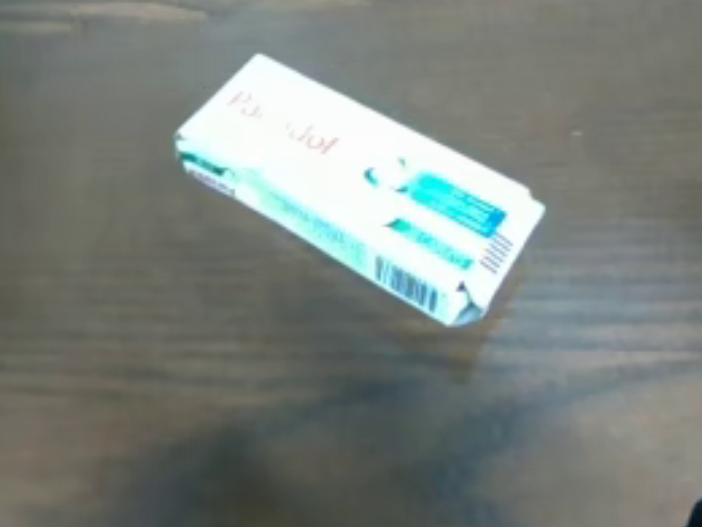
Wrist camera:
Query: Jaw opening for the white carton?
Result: 0.053 m.
